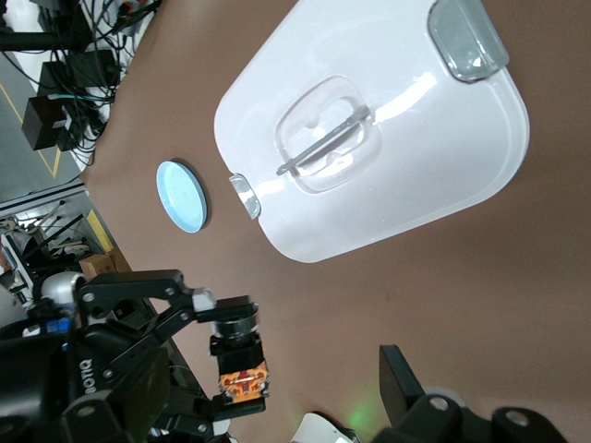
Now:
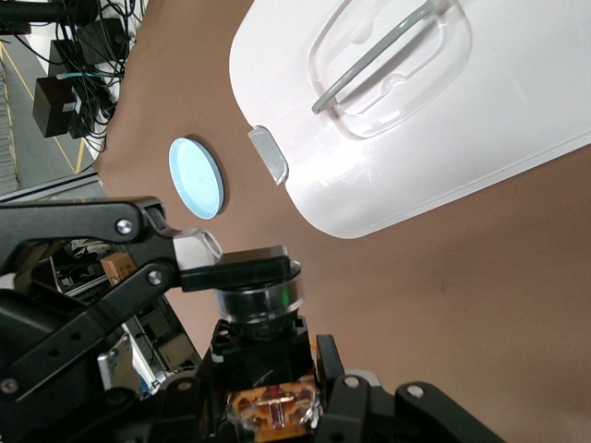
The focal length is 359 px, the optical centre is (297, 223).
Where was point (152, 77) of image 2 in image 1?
[142, 106]
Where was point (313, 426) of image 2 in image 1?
[264, 393]
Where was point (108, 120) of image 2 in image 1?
[97, 137]
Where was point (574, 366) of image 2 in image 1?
[482, 358]
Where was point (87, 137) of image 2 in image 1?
[74, 151]
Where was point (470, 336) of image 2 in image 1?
[409, 336]
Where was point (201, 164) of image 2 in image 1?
[187, 185]
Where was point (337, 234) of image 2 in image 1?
[298, 259]
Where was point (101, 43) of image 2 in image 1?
[93, 71]
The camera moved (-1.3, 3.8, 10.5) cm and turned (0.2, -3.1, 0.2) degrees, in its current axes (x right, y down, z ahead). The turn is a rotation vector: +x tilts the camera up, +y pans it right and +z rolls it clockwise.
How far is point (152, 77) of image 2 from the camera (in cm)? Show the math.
In image 1: (142, 106)
Lens distortion: small
Without the rotation = (142, 106) rotated by (-0.2, 3.1, -0.2) degrees = (164, 110)
Disparity in y = 110 − 77 = 33 px
Pixels from centre = 110 − 223 = -113 px
Depth = (focal length × move down − pixels from centre × move ahead) ÷ disparity = (359 × 3.8 − (-113) × 10.5) ÷ 33 = (1364.2 − (-1186.5)) ÷ 33 = 2550.7 ÷ 33 = 77.3 cm
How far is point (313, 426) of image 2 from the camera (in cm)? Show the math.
In image 1: (264, 393)
Lens distortion: small
Without the rotation = (264, 393) rotated by (-0.2, 3.1, -0.2) degrees = (284, 394)
Disparity in y = 394 − 426 = -32 px
Pixels from centre = 394 − 223 = 171 px
Depth = (focal length × move down − pixels from centre × move ahead) ÷ disparity = (359 × 3.8 − 171 × 10.5) ÷ (-32) = (1364.2 − 1795.5) ÷ (-32) = -431.3 ÷ (-32) = 13.5 cm
